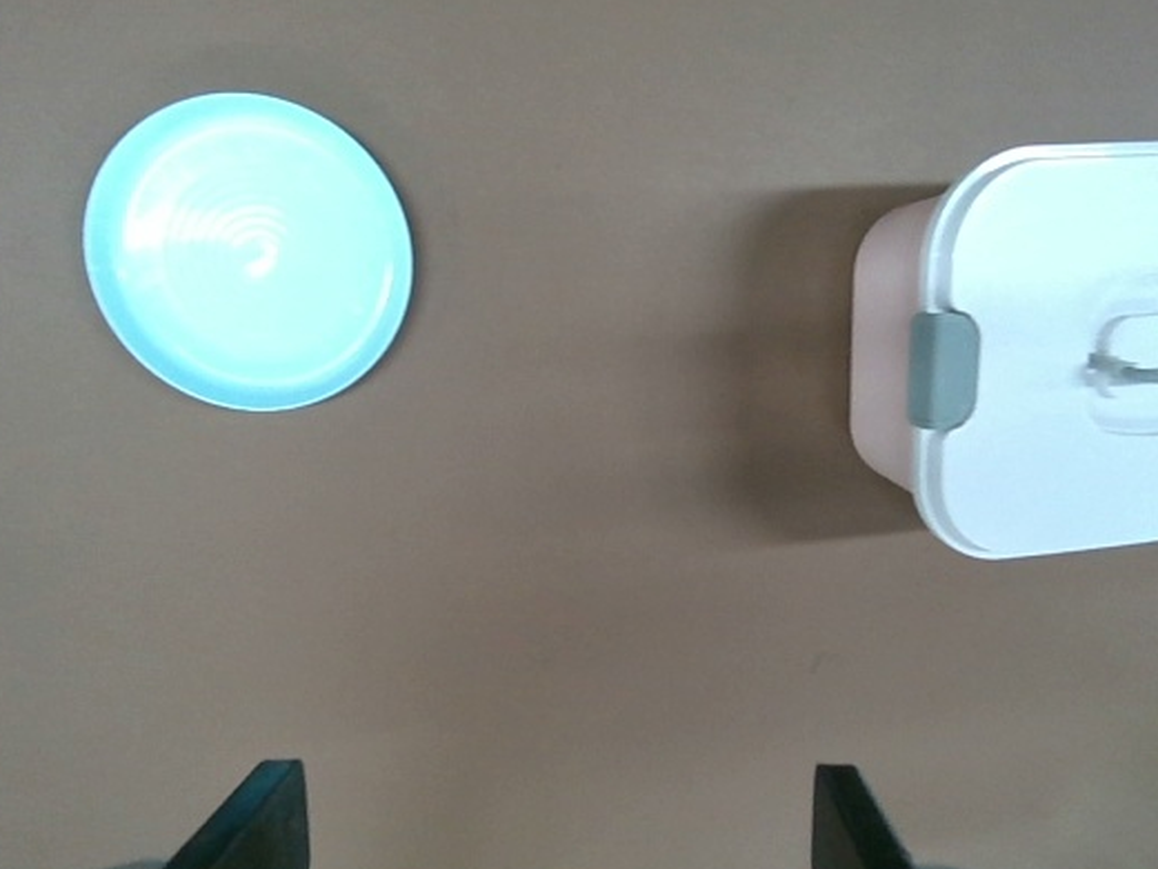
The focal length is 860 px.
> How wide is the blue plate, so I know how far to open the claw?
0.188 meters
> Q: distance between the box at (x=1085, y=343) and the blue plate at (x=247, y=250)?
0.502 meters
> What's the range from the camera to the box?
0.495 meters
